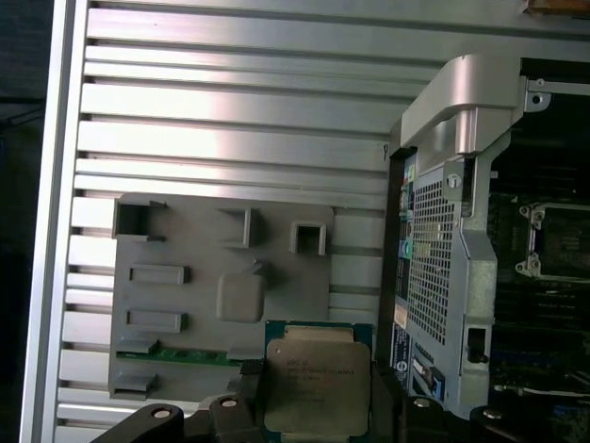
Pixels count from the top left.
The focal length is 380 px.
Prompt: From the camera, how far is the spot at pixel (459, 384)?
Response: Maybe 21 cm.

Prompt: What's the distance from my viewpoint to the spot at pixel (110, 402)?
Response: Depth: 38 cm.

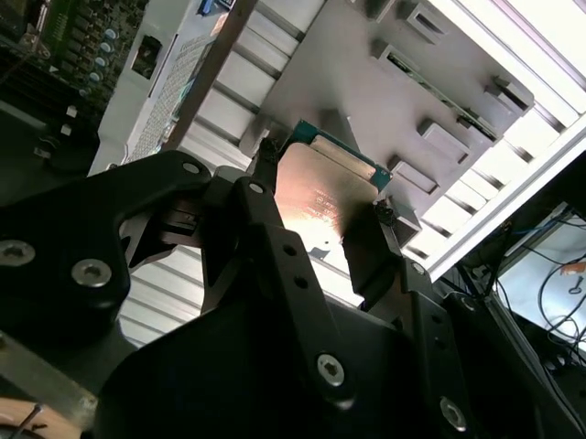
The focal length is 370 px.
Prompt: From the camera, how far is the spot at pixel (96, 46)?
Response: Maybe 31 cm.

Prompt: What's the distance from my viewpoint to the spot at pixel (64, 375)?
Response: Depth: 6 cm.

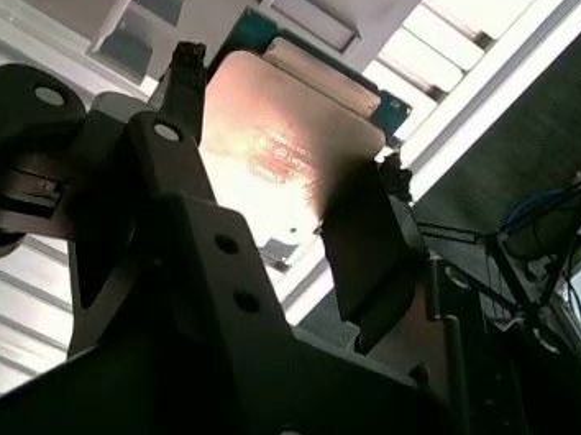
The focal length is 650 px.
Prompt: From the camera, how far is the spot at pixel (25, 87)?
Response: Maybe 10 cm.

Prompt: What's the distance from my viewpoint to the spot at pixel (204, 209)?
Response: Depth: 9 cm.

